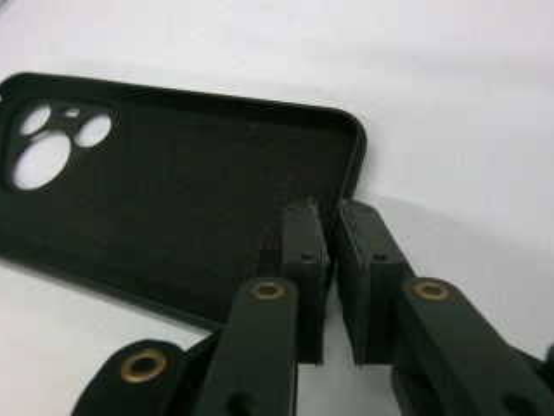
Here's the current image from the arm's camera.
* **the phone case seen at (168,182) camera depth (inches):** 5.5
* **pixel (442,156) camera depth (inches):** 4.6
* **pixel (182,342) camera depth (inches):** 4.3
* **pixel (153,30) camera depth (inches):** 7.3
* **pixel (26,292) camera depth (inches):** 5.4
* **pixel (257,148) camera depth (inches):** 5.4
